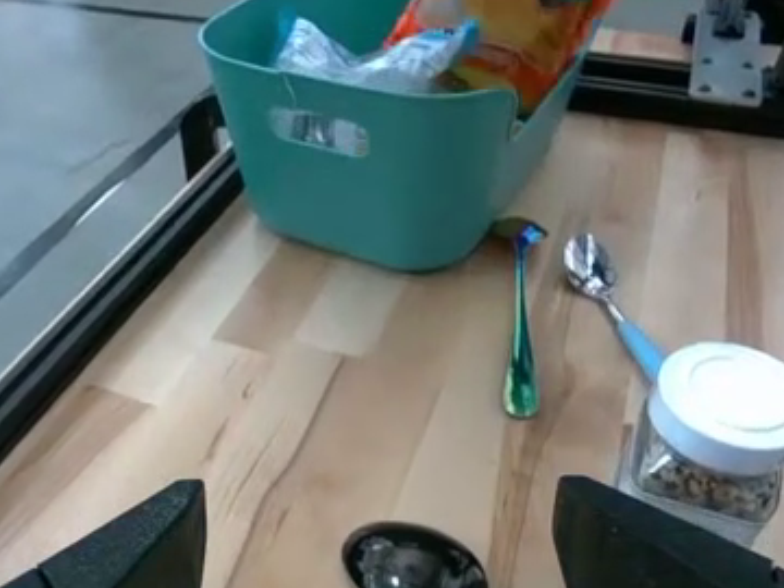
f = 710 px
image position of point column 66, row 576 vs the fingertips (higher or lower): lower
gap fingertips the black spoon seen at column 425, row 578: 176 millimetres
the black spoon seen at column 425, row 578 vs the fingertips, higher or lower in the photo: lower
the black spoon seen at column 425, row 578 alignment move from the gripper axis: right by 30 millimetres, down by 109 millimetres
